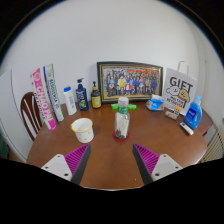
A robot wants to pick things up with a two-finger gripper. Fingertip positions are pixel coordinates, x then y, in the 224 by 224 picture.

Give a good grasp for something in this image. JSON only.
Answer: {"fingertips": [[115, 104], [130, 109]]}

